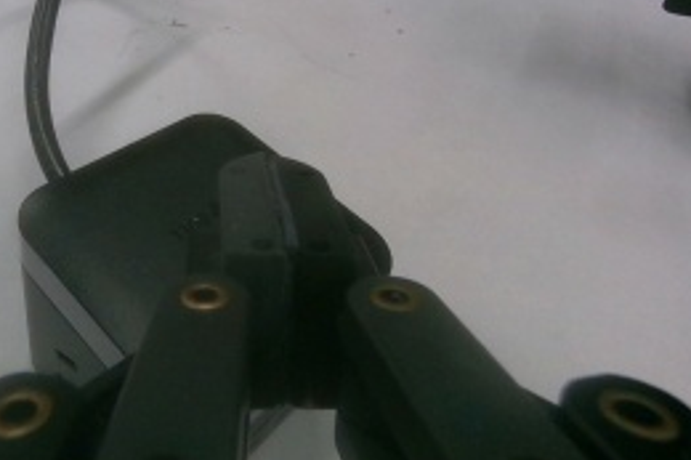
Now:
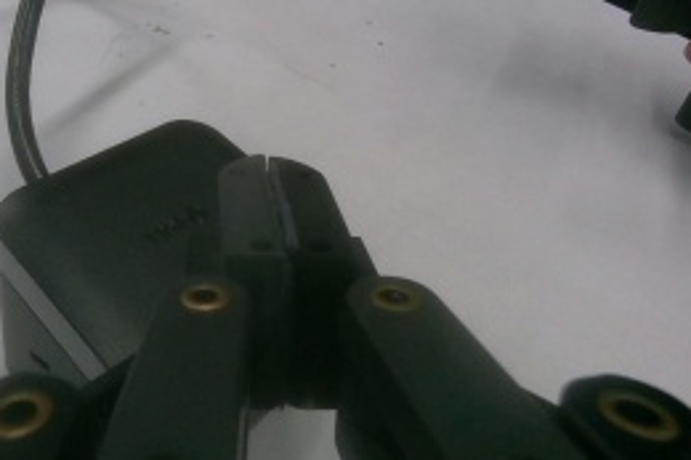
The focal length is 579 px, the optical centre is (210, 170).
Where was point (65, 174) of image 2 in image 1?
[86, 171]
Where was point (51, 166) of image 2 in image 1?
[72, 163]
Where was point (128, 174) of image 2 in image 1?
[150, 169]
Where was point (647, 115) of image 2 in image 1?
[680, 99]
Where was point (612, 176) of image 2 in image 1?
[644, 162]
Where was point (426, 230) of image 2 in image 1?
[452, 220]
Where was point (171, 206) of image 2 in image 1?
[194, 200]
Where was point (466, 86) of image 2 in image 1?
[490, 73]
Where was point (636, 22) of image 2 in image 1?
[670, 6]
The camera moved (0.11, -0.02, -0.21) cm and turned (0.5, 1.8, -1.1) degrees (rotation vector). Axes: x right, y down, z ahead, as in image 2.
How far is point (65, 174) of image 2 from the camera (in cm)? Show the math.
Same point in image 1: (86, 171)
Lens distortion: small
Corrected for the turn = (86, 171) rotated by (-0.5, -1.8, 1.1) degrees = (67, 174)
Parallax in x = 67 − 65 = 2 px, too small to triangulate
Depth by eye ≈ 12.2 cm
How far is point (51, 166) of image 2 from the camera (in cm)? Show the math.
Same point in image 1: (72, 163)
Lens distortion: small
Corrected for the turn = (72, 163) rotated by (-0.5, -1.8, 1.1) degrees = (53, 165)
Parallax in x = 53 − 51 = 2 px, too small to triangulate
Depth by eye ≈ 20.2 cm
